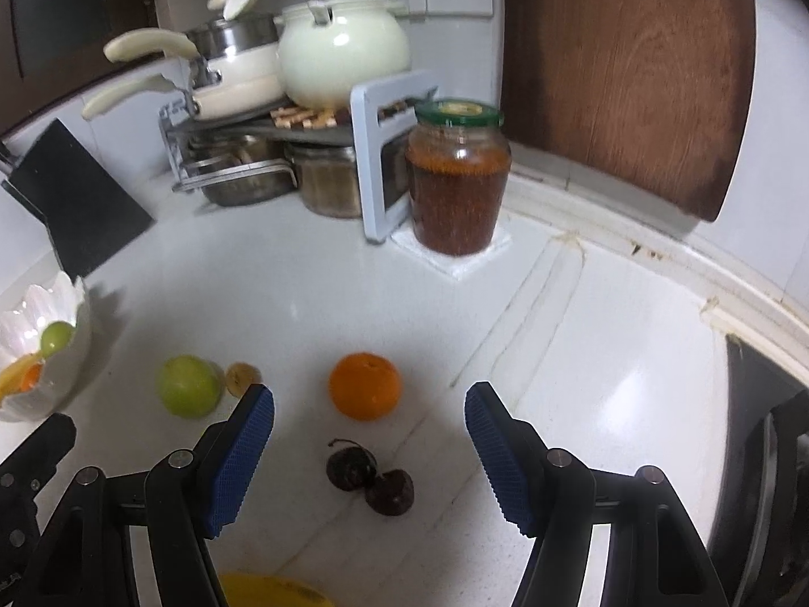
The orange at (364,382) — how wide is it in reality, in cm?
Approximately 4.6 cm.

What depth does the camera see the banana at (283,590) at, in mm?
Its depth is about 127 mm.

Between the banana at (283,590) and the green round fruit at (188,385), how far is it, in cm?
roughly 14.9 cm

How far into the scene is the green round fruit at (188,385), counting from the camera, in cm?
Approximately 21.6 cm.

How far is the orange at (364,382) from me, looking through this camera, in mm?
Roughly 212 mm.

